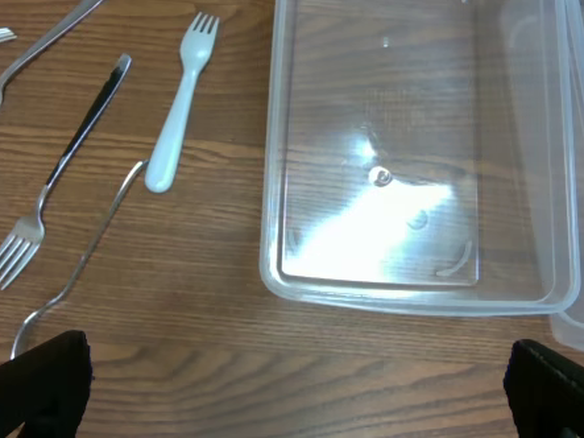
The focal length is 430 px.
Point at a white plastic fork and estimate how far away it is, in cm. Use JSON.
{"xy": [198, 41], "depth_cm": 35.6}
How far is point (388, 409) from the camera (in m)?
0.317
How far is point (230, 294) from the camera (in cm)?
32.5
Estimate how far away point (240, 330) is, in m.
0.321
